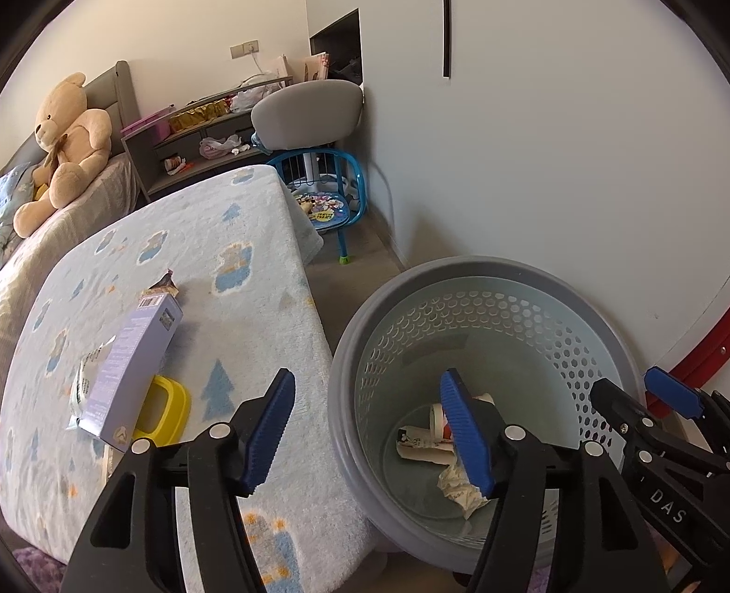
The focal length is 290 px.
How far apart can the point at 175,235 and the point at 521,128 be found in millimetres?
533

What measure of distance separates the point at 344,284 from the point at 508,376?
66.2 cm

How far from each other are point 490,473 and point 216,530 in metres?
0.07

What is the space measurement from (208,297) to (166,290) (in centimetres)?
5.3

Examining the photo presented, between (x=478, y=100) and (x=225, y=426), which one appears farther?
(x=478, y=100)

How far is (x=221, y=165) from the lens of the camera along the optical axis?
1.06 meters

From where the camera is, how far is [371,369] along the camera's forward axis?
0.784 feet

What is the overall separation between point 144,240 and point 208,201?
138 millimetres

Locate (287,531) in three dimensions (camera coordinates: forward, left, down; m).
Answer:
(0.131, 0.050, 0.148)

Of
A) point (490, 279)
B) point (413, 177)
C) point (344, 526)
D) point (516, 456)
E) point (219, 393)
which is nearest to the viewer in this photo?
point (516, 456)

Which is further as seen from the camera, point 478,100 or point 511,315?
point 478,100

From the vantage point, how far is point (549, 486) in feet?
0.19

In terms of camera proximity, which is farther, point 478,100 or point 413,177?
point 413,177

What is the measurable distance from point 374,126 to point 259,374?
85.0cm

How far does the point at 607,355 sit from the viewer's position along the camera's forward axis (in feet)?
0.63

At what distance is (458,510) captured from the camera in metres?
0.27

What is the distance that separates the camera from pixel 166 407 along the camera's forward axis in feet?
0.57

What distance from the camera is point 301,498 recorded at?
5.83 inches

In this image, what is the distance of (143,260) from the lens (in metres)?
0.34

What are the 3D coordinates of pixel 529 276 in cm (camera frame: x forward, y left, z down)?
(24.8, -16.1, -2.1)

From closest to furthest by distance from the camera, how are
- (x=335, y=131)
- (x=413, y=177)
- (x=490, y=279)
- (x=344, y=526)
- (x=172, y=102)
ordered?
1. (x=344, y=526)
2. (x=490, y=279)
3. (x=413, y=177)
4. (x=335, y=131)
5. (x=172, y=102)

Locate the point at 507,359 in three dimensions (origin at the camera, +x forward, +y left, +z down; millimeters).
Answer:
(313, -174, 75)

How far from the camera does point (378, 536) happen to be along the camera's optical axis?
13.1 centimetres
